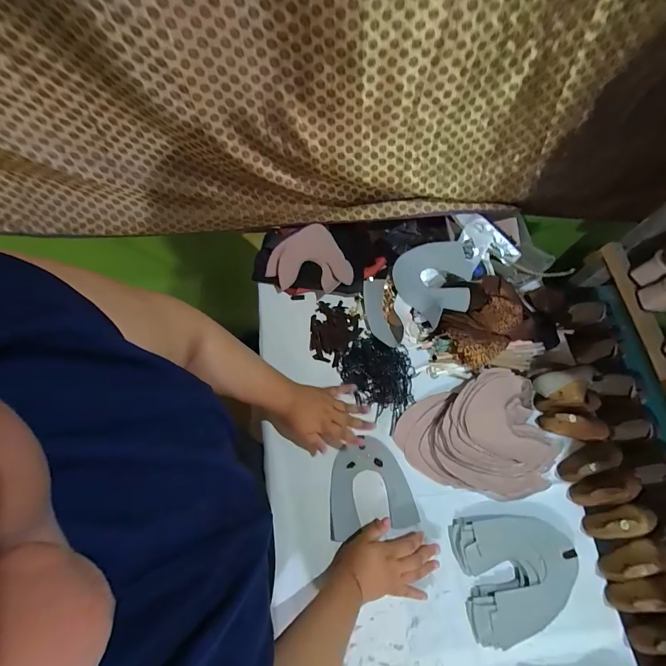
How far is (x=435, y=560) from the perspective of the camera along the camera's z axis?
22.82 inches

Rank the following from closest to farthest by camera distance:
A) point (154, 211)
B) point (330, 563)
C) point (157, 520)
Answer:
point (157, 520) → point (330, 563) → point (154, 211)

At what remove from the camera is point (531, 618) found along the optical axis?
55.2cm

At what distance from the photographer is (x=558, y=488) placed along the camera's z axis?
0.66 metres

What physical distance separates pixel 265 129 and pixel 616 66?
2.070 feet

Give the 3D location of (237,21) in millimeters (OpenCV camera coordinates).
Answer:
(-141, -460, 507)

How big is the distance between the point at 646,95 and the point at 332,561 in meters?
1.02

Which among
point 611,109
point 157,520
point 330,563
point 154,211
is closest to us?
point 157,520

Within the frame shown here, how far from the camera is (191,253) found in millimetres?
1069

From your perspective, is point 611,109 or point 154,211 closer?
point 611,109

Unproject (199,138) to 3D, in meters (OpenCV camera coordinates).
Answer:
(-0.259, -0.377, 0.665)

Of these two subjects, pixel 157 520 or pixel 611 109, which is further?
pixel 611 109

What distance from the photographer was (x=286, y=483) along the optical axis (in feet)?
2.05

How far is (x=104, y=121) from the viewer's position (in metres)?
0.66

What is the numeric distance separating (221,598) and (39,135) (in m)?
0.85

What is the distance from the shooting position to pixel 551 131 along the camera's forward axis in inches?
27.65

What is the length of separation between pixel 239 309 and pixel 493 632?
1.07 metres

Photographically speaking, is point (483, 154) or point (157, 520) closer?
point (157, 520)

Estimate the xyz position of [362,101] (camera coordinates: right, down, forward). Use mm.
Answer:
(54, -420, 623)

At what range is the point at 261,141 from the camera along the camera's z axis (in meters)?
0.68

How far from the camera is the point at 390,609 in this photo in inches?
22.12

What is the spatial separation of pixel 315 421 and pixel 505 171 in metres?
0.69

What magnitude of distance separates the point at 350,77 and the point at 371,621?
0.90 meters
